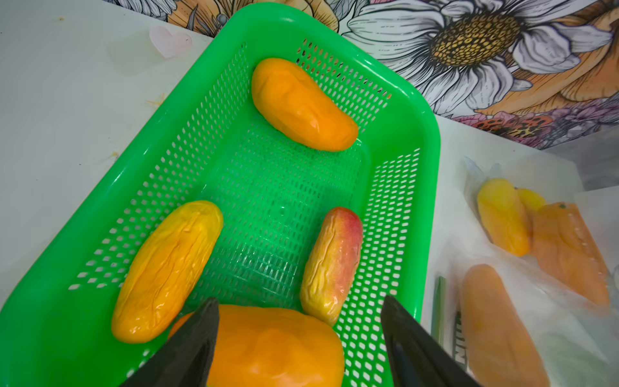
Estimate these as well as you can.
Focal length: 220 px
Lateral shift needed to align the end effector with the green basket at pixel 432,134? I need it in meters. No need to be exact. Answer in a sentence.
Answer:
Taken left-right from the claw, the green basket at pixel 432,134 is located 0.16 m right.
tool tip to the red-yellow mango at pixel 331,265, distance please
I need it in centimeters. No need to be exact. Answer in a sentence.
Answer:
The straight-line distance between the gripper tips and the red-yellow mango at pixel 331,265 is 14 cm.
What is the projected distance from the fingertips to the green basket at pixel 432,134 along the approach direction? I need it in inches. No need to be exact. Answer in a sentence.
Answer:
Ignoring sideways offset, the green basket at pixel 432,134 is ahead of the fingertips along the gripper's axis by 8 in.
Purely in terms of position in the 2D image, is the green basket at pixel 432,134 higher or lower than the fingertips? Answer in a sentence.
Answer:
The green basket at pixel 432,134 is higher in the 2D image.
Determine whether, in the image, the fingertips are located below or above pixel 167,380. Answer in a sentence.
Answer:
In the image, the fingertips are above pixel 167,380.
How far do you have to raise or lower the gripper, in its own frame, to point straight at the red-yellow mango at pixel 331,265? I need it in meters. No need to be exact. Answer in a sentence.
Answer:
The gripper's vertical error to the red-yellow mango at pixel 331,265, expressed in its own frame, is 0.08 m down.
